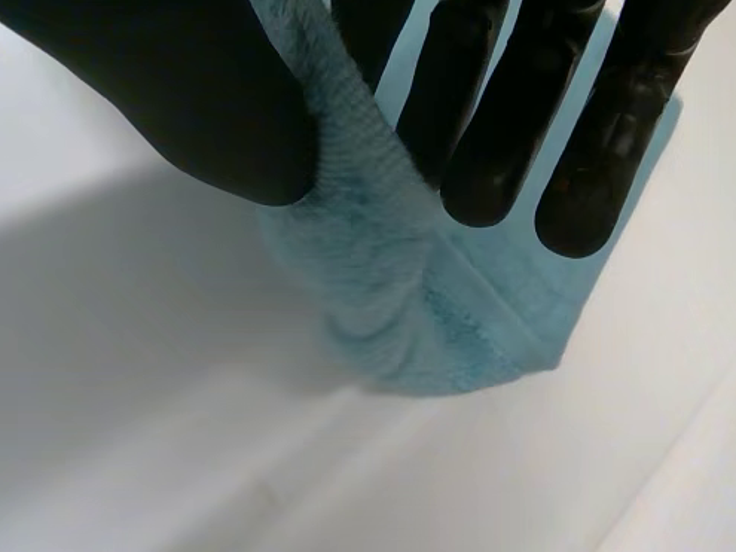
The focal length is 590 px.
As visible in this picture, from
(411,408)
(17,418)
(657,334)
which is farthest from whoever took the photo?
(657,334)

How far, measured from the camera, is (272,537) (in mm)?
224

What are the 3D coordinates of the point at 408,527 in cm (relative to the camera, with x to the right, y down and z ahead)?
(1.7, 10.4, 25.0)

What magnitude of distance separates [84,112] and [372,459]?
0.172 metres

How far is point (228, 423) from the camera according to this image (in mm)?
220

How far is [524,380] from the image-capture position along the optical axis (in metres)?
0.292

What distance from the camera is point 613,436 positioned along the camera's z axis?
316 mm

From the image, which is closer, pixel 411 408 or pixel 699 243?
pixel 411 408

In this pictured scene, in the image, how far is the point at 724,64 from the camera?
0.488 m

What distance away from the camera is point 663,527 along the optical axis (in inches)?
12.71

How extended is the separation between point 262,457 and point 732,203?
40.5 cm

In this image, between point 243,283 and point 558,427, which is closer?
point 243,283

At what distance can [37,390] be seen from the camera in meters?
0.193

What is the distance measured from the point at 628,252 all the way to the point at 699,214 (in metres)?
0.100

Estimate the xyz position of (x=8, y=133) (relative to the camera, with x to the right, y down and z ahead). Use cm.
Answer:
(-11.9, -4.7, 19.4)

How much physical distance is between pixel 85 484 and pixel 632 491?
267 millimetres

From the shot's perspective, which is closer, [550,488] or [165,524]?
[165,524]

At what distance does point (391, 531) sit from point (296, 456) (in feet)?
0.176

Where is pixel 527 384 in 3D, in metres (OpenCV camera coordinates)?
(0.079, 0.054, 0.293)

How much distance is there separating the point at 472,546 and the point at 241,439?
0.382 ft

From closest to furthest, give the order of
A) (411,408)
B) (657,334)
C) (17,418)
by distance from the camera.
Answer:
(17,418)
(411,408)
(657,334)

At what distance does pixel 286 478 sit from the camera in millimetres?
228

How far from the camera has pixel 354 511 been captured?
9.43 inches
